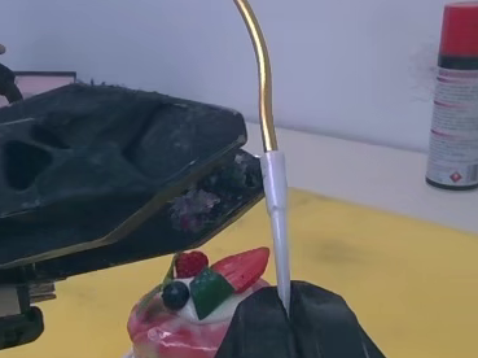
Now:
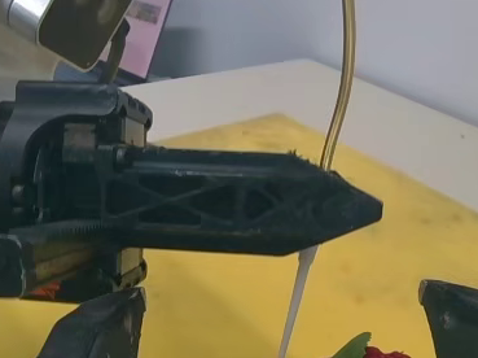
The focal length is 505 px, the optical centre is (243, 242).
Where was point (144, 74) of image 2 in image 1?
hidden
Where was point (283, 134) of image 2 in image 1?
hidden
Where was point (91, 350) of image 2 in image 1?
on the gripper
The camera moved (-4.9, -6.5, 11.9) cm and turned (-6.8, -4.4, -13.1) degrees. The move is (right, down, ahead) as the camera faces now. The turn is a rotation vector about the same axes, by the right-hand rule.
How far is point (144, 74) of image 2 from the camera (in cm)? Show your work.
Same point in image 1: hidden, so can't triangulate
Depth ~ 96.4 cm
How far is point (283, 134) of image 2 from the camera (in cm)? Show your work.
Same point in image 1: hidden, so can't triangulate
Depth ~ 51.4 cm
